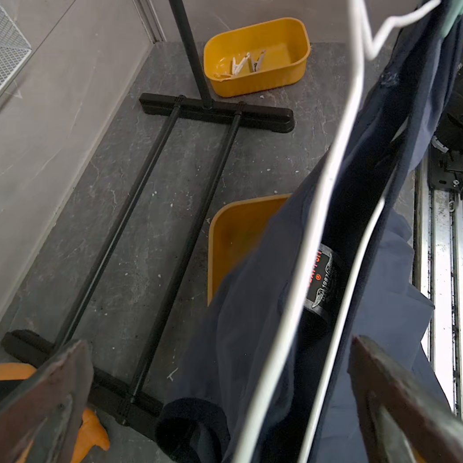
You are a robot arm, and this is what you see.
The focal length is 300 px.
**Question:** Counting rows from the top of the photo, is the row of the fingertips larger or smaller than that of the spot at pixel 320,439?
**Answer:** smaller

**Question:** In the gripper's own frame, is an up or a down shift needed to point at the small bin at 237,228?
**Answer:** down

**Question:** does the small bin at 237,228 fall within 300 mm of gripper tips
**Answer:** no

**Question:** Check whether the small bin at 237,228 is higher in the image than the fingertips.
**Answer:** yes

